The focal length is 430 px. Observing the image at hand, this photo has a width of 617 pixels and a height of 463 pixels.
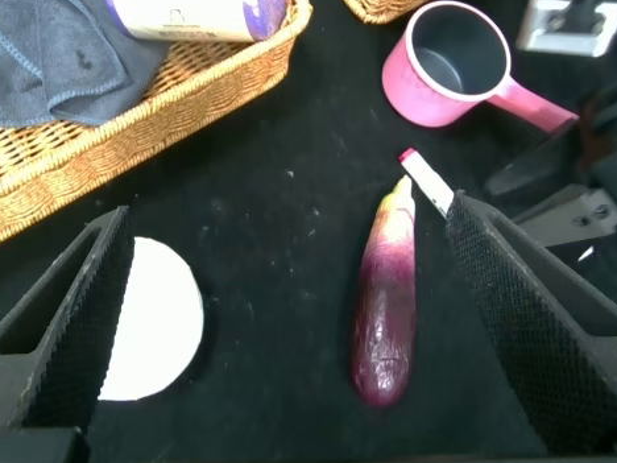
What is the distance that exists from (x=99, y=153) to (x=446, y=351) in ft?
0.92

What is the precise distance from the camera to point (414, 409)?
31.2 cm

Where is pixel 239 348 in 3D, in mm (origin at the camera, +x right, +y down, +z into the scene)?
(-48, 81, 290)

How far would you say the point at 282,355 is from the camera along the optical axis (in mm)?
297

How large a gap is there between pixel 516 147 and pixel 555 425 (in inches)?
13.87

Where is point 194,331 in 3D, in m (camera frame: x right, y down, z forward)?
(-0.075, 0.066, 0.274)

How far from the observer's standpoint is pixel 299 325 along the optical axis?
0.30 metres

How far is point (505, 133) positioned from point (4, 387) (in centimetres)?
41.5

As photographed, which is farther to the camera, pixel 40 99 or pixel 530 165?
pixel 530 165

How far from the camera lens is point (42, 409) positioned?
0.201 feet

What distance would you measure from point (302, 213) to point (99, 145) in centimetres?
15.1

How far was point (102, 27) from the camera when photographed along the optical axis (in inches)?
11.07

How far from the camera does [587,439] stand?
7.9 cm

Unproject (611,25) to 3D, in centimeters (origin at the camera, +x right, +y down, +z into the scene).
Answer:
(15.4, -10.6, 23.8)

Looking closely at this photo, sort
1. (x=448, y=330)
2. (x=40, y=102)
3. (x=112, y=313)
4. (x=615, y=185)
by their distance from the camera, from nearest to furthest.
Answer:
1. (x=112, y=313)
2. (x=615, y=185)
3. (x=40, y=102)
4. (x=448, y=330)

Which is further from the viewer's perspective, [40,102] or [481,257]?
[40,102]

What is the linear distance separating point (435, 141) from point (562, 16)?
0.458 feet

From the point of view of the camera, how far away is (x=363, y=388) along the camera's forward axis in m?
0.28

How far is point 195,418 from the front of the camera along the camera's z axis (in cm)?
27.1

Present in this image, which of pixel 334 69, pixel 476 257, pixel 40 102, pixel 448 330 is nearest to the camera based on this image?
pixel 476 257

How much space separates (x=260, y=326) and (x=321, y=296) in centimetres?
5.0

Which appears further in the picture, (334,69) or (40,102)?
(334,69)

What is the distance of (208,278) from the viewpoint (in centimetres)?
29.6
